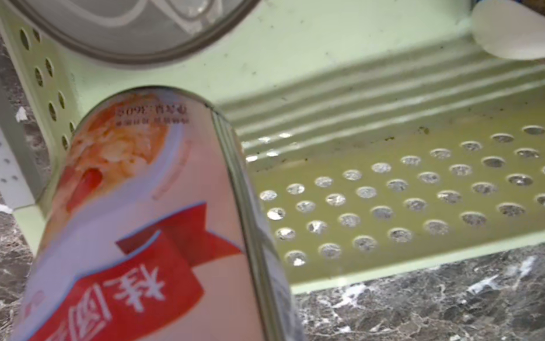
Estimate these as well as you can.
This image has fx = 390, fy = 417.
Operator: what is distance of pixel (239, 113) to the camera
Report lengths in cm.
Robot: 21.7
Operator: Is pixel (517, 315) further away from the camera than pixel (156, 221)?
Robot: Yes
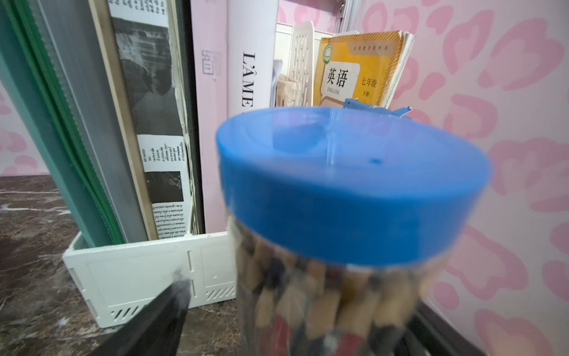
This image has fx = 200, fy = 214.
Operator: what is distance of pixel (186, 333) to the camera
Report lengths in cm.
Robot: 18.7
Operator: Is pixel (186, 250) further away from the camera than pixel (455, 249)?
Robot: No
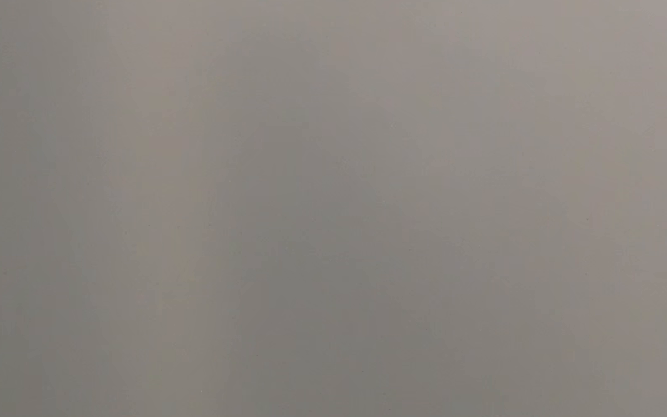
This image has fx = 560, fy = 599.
Operator: what is distance of pixel (6, 161) to the camera
Report lengths in cm.
Robot: 11.3
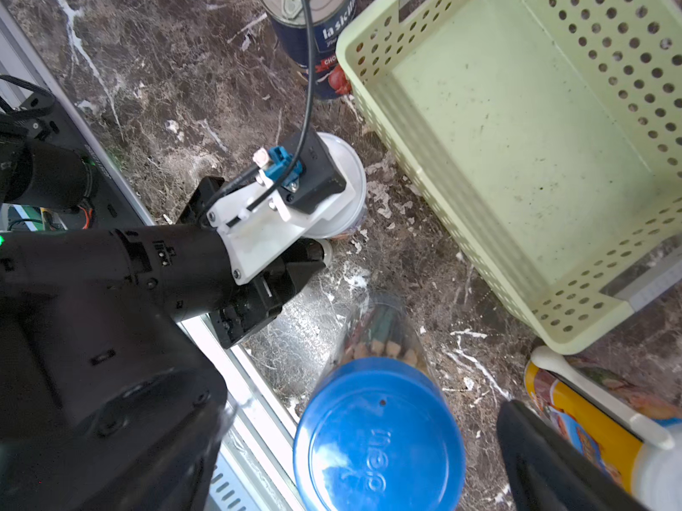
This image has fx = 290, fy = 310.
Operator: what is distance of pixel (515, 39) to the camera
Report lengths in cm.
Robot: 28.2
